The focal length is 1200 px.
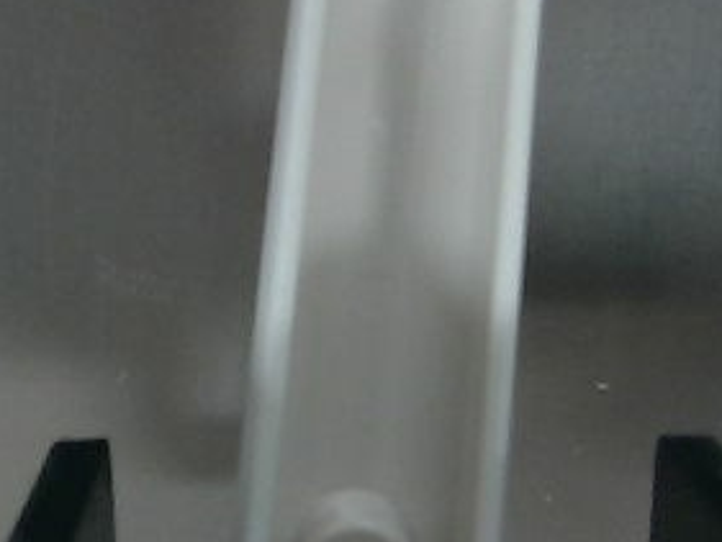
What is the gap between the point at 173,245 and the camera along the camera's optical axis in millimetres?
219

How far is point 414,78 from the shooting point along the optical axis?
143mm

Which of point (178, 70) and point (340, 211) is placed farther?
point (178, 70)

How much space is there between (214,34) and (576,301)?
0.270 ft

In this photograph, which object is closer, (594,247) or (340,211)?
(340,211)

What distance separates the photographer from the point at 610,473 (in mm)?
233

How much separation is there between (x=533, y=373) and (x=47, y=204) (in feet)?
0.312

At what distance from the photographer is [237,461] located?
0.753 feet

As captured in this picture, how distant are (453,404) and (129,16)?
97 mm

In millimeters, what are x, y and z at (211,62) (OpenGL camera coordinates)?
(-27, 37, -212)

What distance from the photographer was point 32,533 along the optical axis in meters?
0.124

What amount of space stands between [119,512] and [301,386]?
87 mm

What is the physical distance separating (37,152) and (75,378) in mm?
43

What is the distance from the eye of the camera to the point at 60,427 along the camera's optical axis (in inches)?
8.88

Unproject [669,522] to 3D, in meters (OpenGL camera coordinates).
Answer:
(0.036, -0.030, -0.147)

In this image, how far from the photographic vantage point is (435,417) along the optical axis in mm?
160

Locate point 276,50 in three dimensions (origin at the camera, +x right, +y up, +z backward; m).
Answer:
(-0.015, 0.039, -0.212)

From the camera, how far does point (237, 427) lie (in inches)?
8.98

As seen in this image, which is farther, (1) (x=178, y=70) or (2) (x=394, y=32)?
(1) (x=178, y=70)

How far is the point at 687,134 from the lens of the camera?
0.219 meters

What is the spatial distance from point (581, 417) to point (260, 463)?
9.2cm
